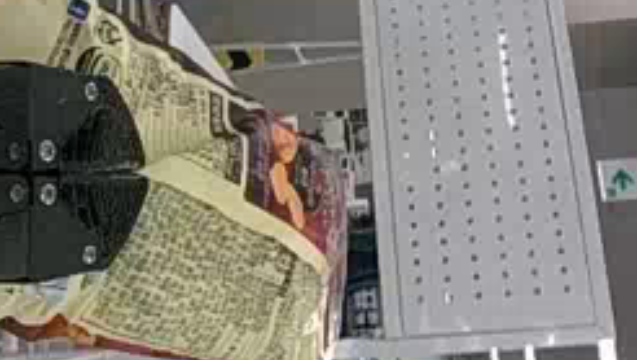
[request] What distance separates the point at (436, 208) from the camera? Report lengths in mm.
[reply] Close to 495 mm.
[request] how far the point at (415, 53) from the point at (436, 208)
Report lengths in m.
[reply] It's about 0.148 m.
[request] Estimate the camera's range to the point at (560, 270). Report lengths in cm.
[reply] The camera is 47.5 cm from the point at (560, 270).
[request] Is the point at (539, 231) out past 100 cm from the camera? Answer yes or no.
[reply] No
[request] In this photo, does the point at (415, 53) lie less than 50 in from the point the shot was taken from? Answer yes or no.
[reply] Yes
